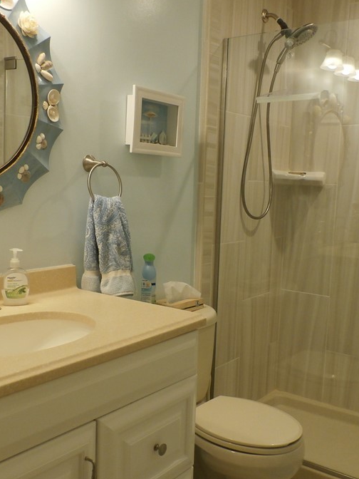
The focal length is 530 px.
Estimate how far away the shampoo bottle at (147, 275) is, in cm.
192.0
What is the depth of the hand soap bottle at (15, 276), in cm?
148.9
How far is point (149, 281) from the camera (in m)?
1.893
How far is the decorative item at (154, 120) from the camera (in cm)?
195.6
